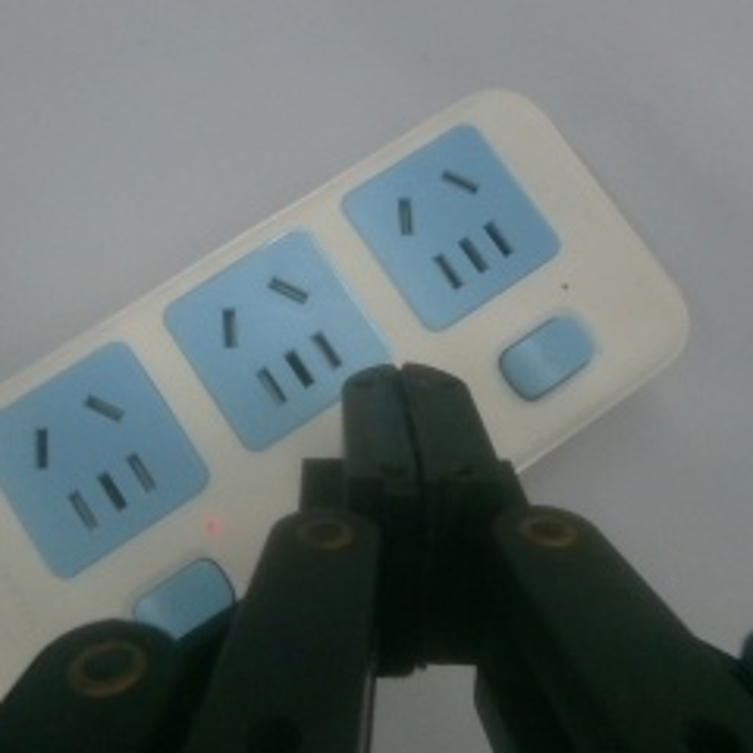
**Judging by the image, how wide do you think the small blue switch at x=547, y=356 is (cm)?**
Best guess: 1.1 centimeters.

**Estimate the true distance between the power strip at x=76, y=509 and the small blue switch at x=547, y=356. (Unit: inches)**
Somewhere around 3.8 inches.

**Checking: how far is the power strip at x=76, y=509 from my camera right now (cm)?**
The power strip at x=76, y=509 sits about 12.8 centimeters away.

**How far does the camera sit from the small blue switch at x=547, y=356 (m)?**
It's roughly 0.135 meters from the lens.

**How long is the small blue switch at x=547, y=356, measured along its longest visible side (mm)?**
Looks like 19 millimeters.

